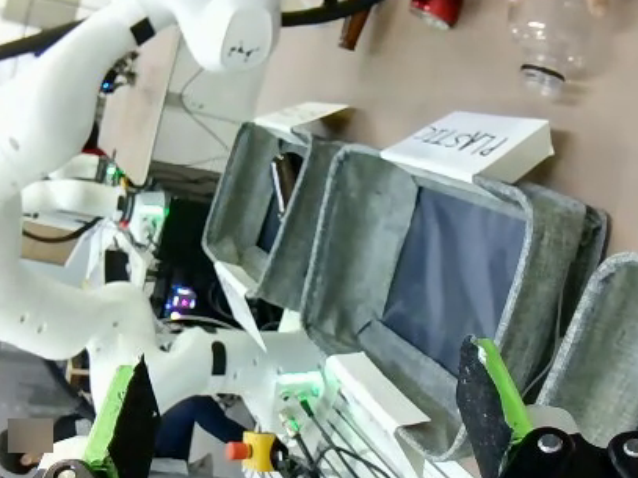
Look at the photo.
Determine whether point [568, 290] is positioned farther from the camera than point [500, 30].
no

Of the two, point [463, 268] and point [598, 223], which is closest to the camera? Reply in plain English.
In the comparison between point [463, 268] and point [598, 223], the closer to the camera is point [598, 223].

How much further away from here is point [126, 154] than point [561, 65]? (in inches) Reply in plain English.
Point [126, 154] sits deeper in the scene than point [561, 65], by 63.4 in.

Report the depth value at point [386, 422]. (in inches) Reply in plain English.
The distance from the camera to point [386, 422] is 19.2 in.

